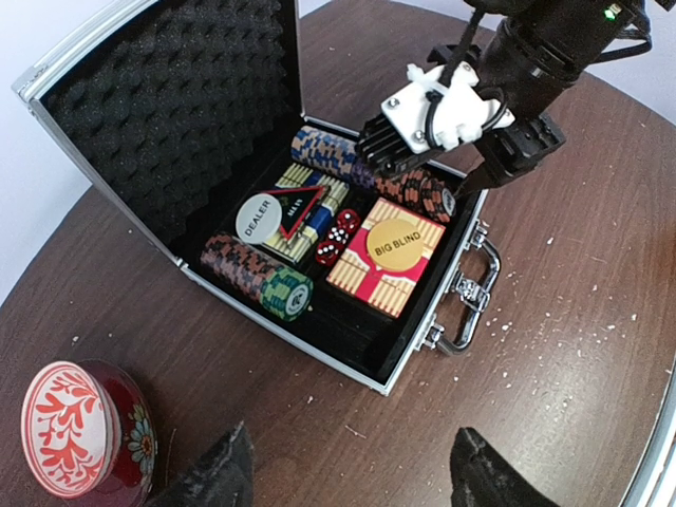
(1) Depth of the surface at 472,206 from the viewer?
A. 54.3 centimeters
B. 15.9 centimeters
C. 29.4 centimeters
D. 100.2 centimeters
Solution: C
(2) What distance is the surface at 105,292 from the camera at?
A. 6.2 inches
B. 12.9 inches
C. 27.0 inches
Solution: B
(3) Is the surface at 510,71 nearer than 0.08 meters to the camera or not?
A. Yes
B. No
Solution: B
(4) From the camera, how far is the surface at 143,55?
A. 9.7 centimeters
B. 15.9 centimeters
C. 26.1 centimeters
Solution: B
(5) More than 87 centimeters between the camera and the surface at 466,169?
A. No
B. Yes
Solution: A
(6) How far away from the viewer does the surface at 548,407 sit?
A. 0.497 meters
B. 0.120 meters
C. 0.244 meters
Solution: C
